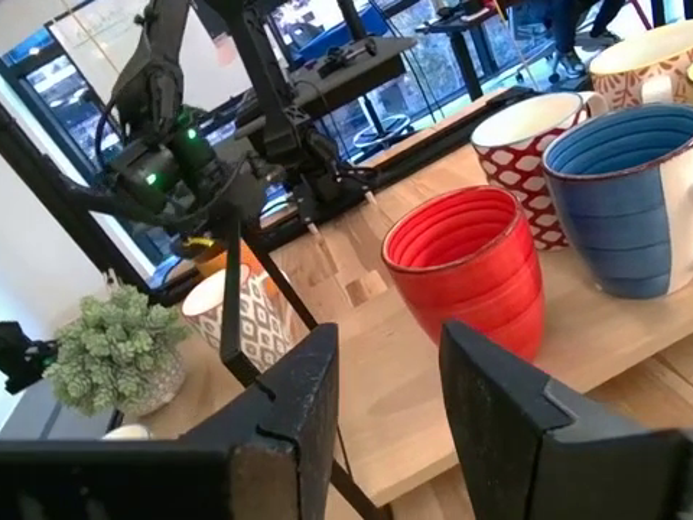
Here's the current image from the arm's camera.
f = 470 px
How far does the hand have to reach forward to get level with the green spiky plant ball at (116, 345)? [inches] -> 12.7 in.
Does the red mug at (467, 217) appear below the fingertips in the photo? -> No.
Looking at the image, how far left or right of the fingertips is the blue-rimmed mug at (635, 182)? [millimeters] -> Right: 142 mm.
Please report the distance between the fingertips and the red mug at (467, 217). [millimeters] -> 224 mm.
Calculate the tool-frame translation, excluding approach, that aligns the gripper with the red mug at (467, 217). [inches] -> Right: 2.8 in / down: 1.1 in.
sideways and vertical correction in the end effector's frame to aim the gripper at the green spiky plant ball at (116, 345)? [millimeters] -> Left: 245 mm / down: 194 mm.
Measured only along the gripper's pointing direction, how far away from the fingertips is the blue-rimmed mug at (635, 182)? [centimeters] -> 14.8 cm.
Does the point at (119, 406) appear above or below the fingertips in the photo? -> Below.
